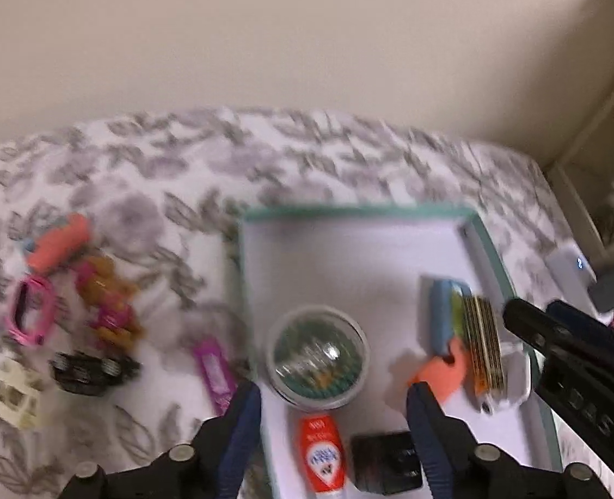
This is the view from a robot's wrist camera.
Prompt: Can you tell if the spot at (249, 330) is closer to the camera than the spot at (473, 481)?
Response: no

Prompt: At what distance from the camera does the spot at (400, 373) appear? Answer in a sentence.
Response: From where the picture was taken, the spot at (400, 373) is about 9.3 inches away.

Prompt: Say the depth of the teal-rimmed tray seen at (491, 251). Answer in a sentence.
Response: Looking through the camera, the teal-rimmed tray seen at (491, 251) is about 11.5 inches away.

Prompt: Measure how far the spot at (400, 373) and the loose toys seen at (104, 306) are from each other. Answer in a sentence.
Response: From the spot at (400, 373) to the loose toys seen at (104, 306) it is 9.1 inches.

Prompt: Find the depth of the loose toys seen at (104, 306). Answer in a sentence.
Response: Relative to the camera, the loose toys seen at (104, 306) sits at a depth of 8.4 inches.

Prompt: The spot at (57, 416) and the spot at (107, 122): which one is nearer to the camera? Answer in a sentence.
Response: Between the spot at (57, 416) and the spot at (107, 122), the one more in the foreground is the spot at (57, 416).

